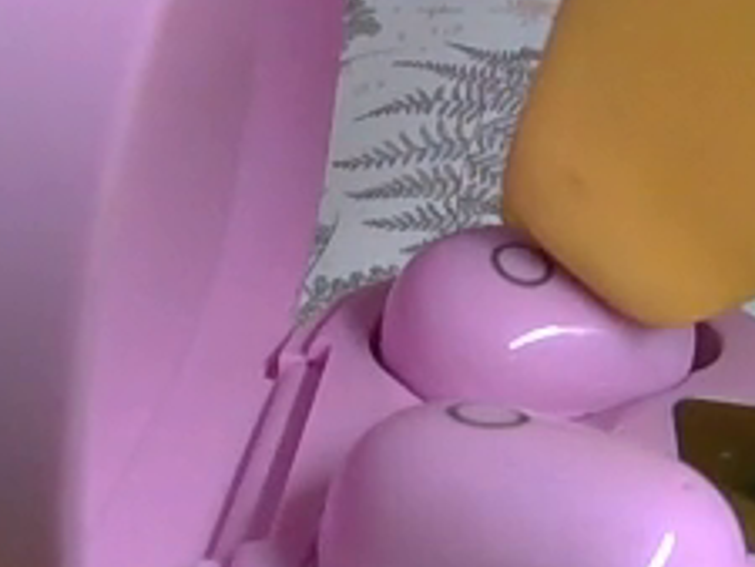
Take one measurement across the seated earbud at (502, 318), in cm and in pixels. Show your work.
Actual span ~ 2.1 cm
Edge pixels: (382, 305), (692, 340)
Span in the image = sqrt((692 - 382)**2 + (340 - 305)**2) = 312 px
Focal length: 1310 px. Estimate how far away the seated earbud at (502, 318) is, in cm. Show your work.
Distance = focal length * actual span / span in the image = 1310 * 2.1 / 312 = 8.8 cm
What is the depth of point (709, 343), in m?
0.093
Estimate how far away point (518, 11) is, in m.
0.610
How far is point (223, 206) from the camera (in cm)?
8.5
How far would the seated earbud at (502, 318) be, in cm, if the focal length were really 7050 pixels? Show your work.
Distance = focal length * actual span / span in the image = 7050 * 2.1 / 312 = 47.5 cm
